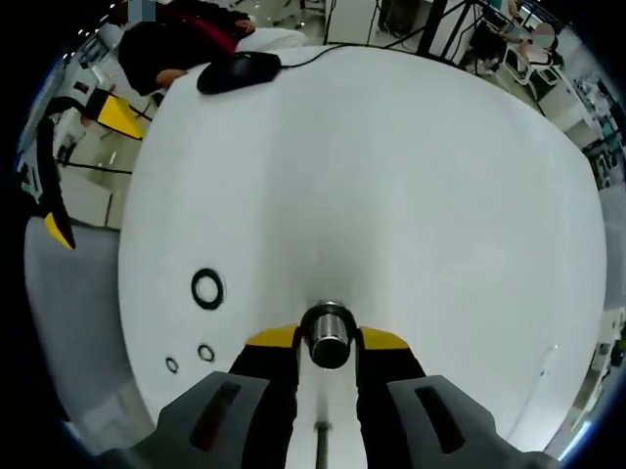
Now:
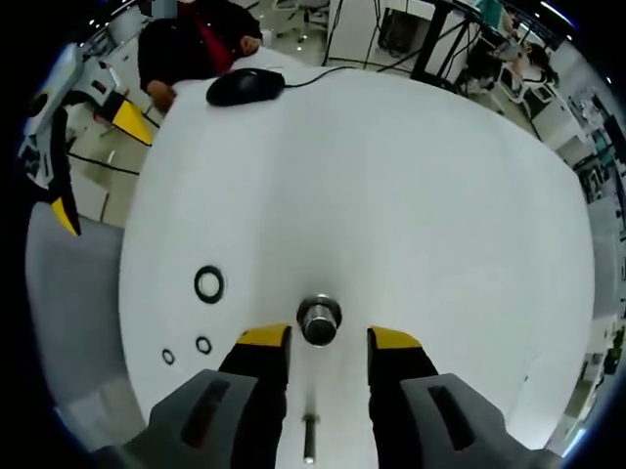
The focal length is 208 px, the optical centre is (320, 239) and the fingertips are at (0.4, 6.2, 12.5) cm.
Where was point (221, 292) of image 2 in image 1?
[220, 298]
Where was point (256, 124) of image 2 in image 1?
[251, 109]
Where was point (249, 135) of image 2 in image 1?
[244, 120]
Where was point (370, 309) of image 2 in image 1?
[380, 308]
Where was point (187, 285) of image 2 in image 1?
[184, 291]
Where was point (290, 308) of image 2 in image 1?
[294, 312]
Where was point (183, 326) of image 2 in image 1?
[184, 333]
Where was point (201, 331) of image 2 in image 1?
[202, 339]
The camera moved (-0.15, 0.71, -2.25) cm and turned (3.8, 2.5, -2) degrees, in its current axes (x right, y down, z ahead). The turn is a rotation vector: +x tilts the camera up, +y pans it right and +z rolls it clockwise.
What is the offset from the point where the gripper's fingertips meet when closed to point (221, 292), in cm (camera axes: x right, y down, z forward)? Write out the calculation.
Match in image 1: (220, 298)
Lens distortion: large, but it mostly cancels out here
Without the rotation = (220, 298) rotated by (-3.8, -2.5, 2) degrees = (204, 311)
Parallax in y = 311 - 292 = 19 px
Pixels from centre = 311 - 239 = 72 px
Depth = (focal length · move down - pixels from centre · move ahead) / parallax = (208 · 0.71 - 72 · (-2.25)) / 19 = (147.68 - (-162)) / 19 = 309.68 / 19 = 16.3 cm
Right of the camera ≈ -8.6 cm
Down from the camera ≈ 4.7 cm
From the fingertips = (right, down, depth) - fingertips = (-8.6, 4.7, 16.3) - (0.4, 6.2, 12.5) = (-9.0, -1.5, 3.8) cm
Would the fingertips close on that exact spot? no
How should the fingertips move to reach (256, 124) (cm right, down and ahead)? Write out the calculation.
Match in image 1: (251, 109)
Lens distortion: too large to triangulate
Depth ≈ 20.7 cm
Right of the camera ≈ -7.4 cm
Down from the camera ≈ -13.3 cm
From the fingertips = (right, down, depth) - fingertips = (-7.4, -13.3, 20.7) - (0.4, 6.2, 12.5) = (-7.8, -19.5, 8.2) cm
Would the fingertips close on that exact spot? no
